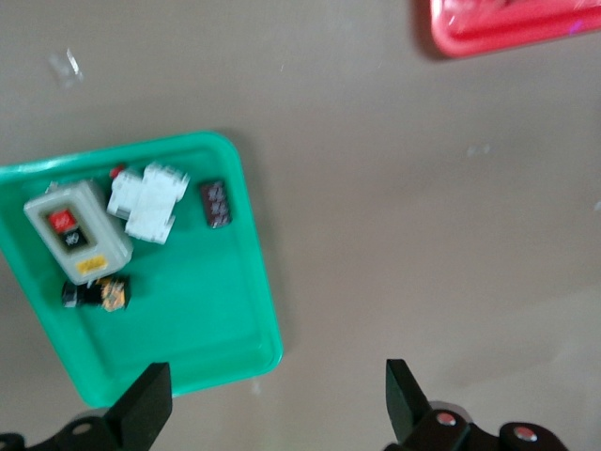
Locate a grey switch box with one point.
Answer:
(77, 233)

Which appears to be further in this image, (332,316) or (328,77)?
(332,316)

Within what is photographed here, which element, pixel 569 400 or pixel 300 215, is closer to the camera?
pixel 300 215

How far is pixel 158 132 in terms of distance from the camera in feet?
1.30

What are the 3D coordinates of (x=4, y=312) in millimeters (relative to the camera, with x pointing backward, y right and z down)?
(-438, -363, 100)

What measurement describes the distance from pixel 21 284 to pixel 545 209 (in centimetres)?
67.8

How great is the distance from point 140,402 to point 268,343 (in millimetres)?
395

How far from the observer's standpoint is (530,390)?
26.04 inches

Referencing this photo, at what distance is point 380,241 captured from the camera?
0.49 metres

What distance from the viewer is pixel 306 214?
461mm

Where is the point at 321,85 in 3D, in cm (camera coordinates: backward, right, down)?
(-40.9, 2.0, -16.2)

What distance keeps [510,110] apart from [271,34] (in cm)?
31.1

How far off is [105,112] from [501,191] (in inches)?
19.73

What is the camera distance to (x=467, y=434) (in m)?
0.10

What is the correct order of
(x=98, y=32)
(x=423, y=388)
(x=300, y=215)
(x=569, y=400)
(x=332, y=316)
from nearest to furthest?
(x=98, y=32)
(x=300, y=215)
(x=332, y=316)
(x=423, y=388)
(x=569, y=400)

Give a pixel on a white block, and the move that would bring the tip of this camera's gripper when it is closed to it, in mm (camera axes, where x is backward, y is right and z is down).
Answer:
[147, 200], offset (-220, -155, -93)

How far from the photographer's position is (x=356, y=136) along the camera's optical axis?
43.6 cm

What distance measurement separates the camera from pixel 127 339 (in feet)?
1.57

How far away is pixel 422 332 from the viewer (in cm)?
56.5
